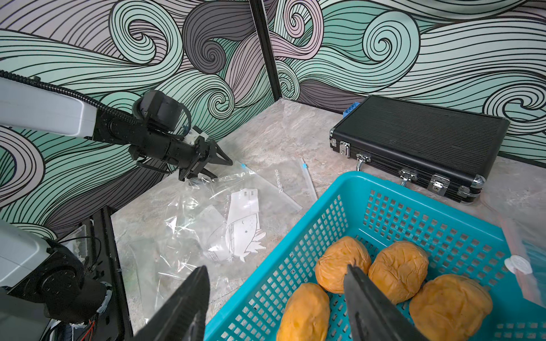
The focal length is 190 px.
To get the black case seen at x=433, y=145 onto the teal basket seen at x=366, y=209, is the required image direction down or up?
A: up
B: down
B
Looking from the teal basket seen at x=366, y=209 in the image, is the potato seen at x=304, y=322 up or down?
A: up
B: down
B
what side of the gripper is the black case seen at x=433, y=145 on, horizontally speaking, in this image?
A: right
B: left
A
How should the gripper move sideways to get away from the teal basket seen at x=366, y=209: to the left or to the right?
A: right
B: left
B
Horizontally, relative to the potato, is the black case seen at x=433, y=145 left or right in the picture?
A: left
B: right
B
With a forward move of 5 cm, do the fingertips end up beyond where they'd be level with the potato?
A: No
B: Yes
A
